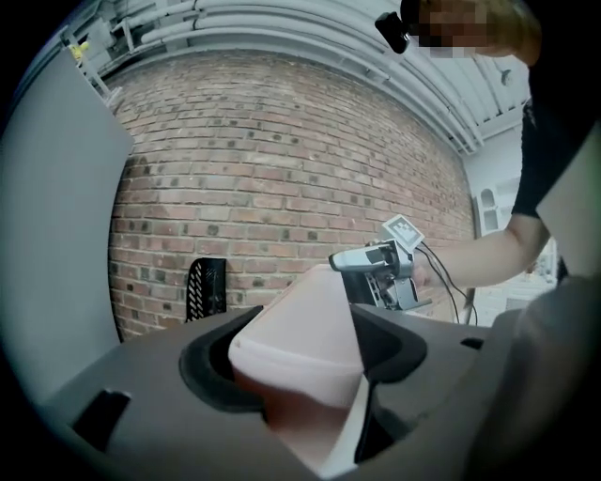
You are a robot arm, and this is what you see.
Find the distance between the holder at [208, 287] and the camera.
About 423 mm
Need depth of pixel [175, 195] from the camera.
About 407 mm
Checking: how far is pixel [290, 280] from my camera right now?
About 508 mm
